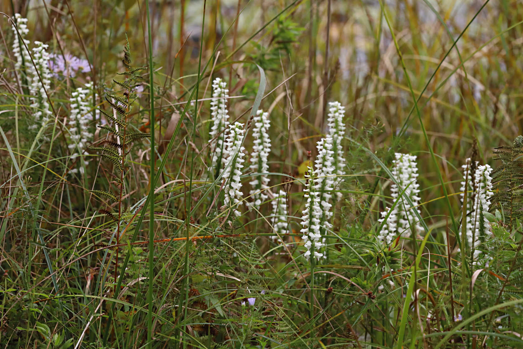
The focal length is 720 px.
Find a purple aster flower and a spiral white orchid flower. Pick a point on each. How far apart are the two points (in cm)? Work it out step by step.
Purple aster flower: pixel (67, 65), depth: about 92.5 cm
Spiral white orchid flower: pixel (219, 123), depth: about 75.9 cm
Difference in the image plane: about 22.1 cm
Depth difference = 92.5 - 75.9 = 16.6 cm
Total distance = sqrt(difference in the image plane^2 + depth difference^2) = sqrt(22.1^2 + 16.6^2) = 27.6 cm
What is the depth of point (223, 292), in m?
0.681
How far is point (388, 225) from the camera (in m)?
0.750
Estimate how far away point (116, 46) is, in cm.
106.7
